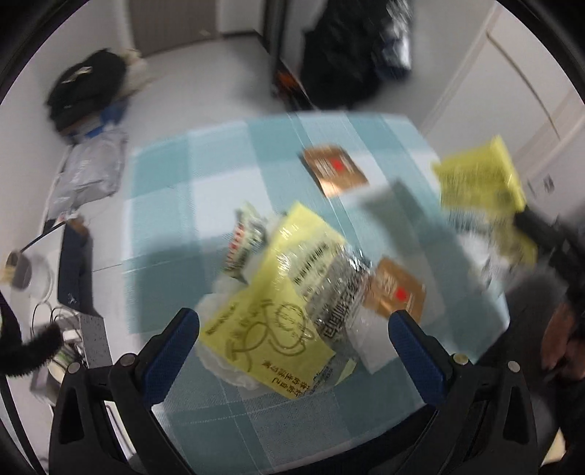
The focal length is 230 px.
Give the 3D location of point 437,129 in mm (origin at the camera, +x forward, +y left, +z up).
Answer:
(374, -325, 270)

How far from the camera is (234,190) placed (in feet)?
0.710

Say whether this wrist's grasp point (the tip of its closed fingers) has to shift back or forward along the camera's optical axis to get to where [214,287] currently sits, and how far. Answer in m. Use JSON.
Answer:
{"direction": "forward", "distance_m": 0.047}

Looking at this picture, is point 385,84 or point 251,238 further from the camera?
point 385,84

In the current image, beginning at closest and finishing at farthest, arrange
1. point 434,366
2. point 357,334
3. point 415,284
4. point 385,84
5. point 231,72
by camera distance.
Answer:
point 434,366 < point 357,334 < point 415,284 < point 385,84 < point 231,72

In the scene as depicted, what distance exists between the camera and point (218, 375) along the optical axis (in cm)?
15.1

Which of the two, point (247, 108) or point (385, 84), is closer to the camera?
point (385, 84)

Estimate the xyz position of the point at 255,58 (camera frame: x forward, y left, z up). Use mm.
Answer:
(1218, 273, 1433)

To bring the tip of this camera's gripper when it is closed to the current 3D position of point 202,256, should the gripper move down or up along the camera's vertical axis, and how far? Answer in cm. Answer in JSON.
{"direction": "up", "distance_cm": 2.8}

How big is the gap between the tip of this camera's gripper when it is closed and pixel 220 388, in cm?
9.5

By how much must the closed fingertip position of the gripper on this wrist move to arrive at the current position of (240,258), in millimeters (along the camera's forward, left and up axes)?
(47, 42, 28)

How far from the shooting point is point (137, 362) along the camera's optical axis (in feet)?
0.195

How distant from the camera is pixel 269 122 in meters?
0.263

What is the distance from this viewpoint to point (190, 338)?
9.6 centimetres

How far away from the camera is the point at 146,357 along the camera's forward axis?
2.47 inches

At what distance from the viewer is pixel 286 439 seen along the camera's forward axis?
0.136 m

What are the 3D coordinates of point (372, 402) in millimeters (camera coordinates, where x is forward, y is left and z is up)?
(158, -71, -136)

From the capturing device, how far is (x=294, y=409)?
5.86 inches

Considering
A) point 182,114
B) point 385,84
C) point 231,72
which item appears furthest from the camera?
point 231,72

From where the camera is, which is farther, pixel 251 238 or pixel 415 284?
pixel 415 284

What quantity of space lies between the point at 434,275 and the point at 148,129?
3.861 feet

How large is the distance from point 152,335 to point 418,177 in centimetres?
36.2

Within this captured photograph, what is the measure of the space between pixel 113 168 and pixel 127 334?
842mm

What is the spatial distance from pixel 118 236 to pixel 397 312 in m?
0.243

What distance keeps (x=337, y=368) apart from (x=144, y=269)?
0.189m

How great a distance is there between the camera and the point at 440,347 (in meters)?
0.068

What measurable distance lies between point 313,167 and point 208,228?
0.422 feet
